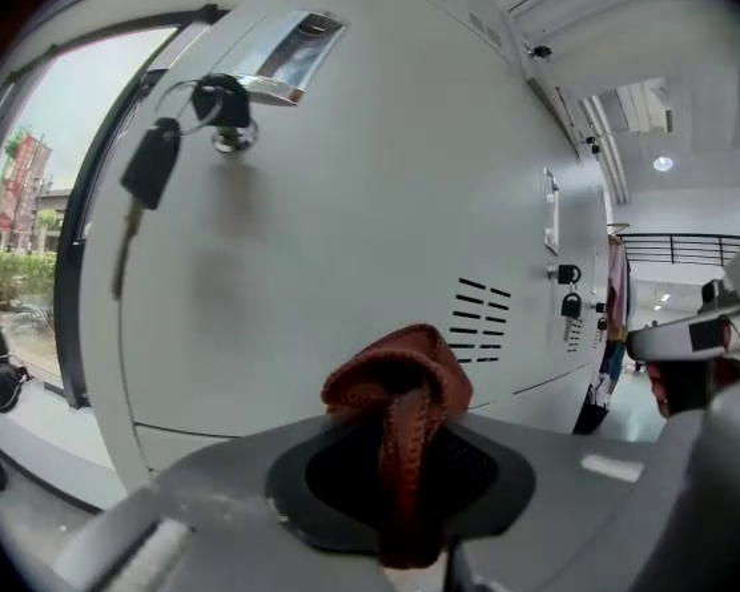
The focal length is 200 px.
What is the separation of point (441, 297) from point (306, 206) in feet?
0.31

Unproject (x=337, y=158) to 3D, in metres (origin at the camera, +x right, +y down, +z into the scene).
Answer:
(-0.018, -0.070, 0.092)

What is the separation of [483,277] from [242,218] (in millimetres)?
155

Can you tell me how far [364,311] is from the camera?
0.10 meters

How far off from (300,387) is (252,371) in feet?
0.08

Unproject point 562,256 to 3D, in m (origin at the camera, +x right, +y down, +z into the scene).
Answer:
(0.256, -0.056, 0.199)

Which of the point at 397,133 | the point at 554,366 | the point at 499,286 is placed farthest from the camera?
the point at 554,366

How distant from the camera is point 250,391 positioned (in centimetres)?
8.7

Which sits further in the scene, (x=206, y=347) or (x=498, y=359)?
(x=498, y=359)

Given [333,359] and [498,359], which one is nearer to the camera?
[333,359]

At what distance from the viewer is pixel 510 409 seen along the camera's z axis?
0.18m

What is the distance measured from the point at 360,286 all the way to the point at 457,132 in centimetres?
13.7

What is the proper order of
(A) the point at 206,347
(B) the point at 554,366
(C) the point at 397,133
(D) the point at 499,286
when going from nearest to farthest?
(A) the point at 206,347 → (C) the point at 397,133 → (D) the point at 499,286 → (B) the point at 554,366

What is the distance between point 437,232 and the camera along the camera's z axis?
118 mm

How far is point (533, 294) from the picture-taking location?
170 millimetres

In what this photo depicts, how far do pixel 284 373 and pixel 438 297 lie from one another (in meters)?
0.10

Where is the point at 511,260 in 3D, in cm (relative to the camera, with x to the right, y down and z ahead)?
(12.3, -3.2, 15.0)

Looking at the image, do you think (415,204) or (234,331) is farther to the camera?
(415,204)

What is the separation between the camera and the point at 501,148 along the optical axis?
13.7cm

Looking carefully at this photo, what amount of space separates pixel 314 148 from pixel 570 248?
34.7 centimetres

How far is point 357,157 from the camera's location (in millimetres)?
95

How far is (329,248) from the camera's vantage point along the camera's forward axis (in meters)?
0.10

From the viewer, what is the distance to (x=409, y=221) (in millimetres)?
110
